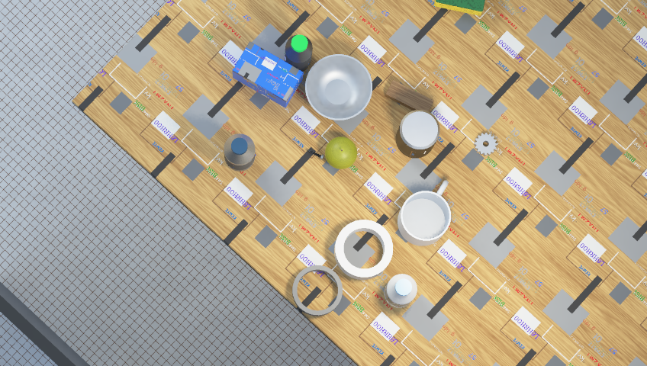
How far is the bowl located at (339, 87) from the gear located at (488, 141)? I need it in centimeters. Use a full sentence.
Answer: Measured point to point, the bowl located at (339, 87) and the gear located at (488, 141) are 30 cm apart.
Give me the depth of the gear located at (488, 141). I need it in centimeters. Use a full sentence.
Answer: The photo places the gear located at (488, 141) at a depth of 375 cm.
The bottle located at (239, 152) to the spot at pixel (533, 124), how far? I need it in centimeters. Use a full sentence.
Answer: From the bottle located at (239, 152) to the spot at pixel (533, 124) it is 57 cm.
